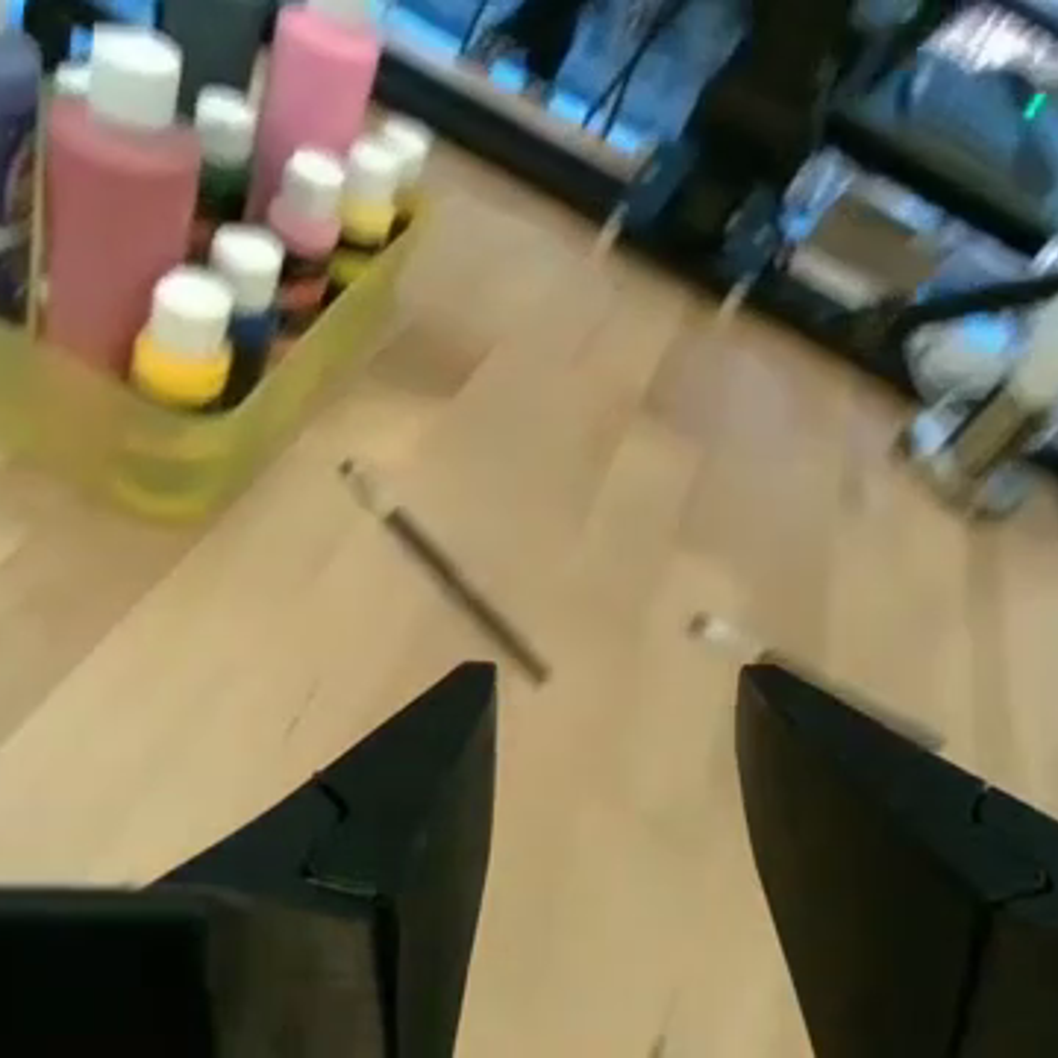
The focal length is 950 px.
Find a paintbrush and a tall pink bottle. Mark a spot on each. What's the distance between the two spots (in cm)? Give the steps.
Paintbrush: at (362, 486), depth ≈ 44.6 cm
Tall pink bottle: at (121, 148), depth ≈ 31.3 cm
Offset across the image ≈ 12.0 cm
Depth offset = 44.6 - 31.3 = 13.3 cm
Total distance = √(offset across the image² + depth offset²) = √(12.0² + 13.3²) = 17.9 cm
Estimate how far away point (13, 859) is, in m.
0.284
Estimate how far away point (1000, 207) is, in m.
1.042
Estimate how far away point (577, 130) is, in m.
0.820
